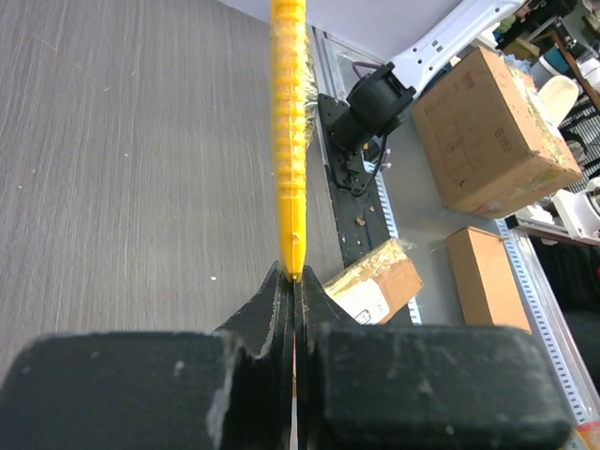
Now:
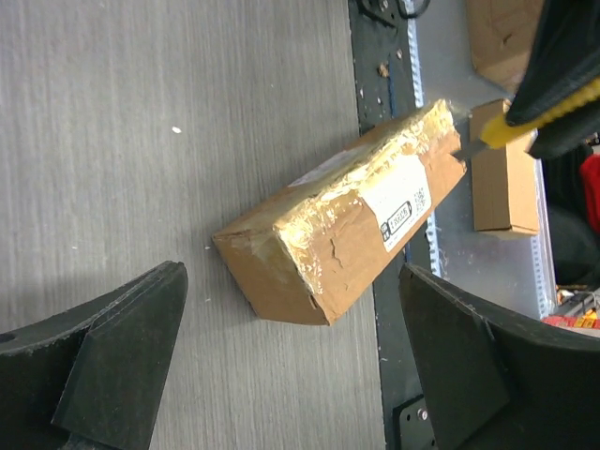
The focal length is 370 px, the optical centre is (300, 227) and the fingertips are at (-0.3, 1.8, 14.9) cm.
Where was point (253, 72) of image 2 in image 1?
[262, 238]
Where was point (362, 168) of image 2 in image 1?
[328, 289]
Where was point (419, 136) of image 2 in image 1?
[374, 265]
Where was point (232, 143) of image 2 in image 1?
[248, 282]
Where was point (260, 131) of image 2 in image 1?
[266, 273]
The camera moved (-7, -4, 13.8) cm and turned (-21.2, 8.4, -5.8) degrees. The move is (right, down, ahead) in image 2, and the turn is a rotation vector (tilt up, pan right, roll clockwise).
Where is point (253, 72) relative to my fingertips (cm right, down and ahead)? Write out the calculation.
Same point in image 1: (262, 238)
Lens distortion: small
Without the rotation = (262, 238) rotated by (21.2, -8.4, 5.8) degrees = (208, 87)
Parallax in x = 208 − 253 = -45 px
Pixels from centre = 208 − 300 = -92 px
Depth = (focal length × move right − pixels from centre × move ahead) / parallax = (370 × (-7) − (-92) × 13.8) / (-45) = (-2590 − (-1269.6)) / (-45) = -1320.4 / (-45) = 29.3 cm
Right of the camera = (x − centre x) × depth / focal length = (253 − 300) × 29.3 / 370 = -3.7 cm
Down from the camera = (y − centre y) × depth / focal length = (72 − 227) × 29.3 / 370 = -12.3 cm
Offset = (right, down, depth) − fingertips = (-3.7, -12.3, 29.3) − (-0.3, 1.8, 14.9) = (-3.4, -14.1, 14.4) cm
If I closed now, would that point be between the fingertips? no
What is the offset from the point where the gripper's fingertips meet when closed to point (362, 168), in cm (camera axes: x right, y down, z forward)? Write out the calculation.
Same point in image 1: (328, 289)
Lens distortion: small
Without the rotation = (328, 289) rotated by (21.2, -8.4, 5.8) degrees = (274, 150)
Parallax in x = 274 − 362 = -88 px
Pixels from centre = 274 − 300 = -26 px
Depth = (focal length × move right − pixels from centre × move ahead) / parallax = (370 × (-7) − (-26) × 13.8) / (-88) = (-2590 − (-358.8)) / (-88) = -2231.2 / (-88) = 25.4 cm
Right of the camera = (x − centre x) × depth / focal length = (362 − 300) × 25.4 / 370 = 4.3 cm
Down from the camera = (y − centre y) × depth / focal length = (168 − 227) × 25.4 / 370 = -4.1 cm
Offset = (right, down, depth) − fingertips = (4.3, -4.1, 25.4) − (-0.3, 1.8, 14.9) = (4.6, -5.9, 10.5) cm
If I closed now, would that point be between the fingertips? no
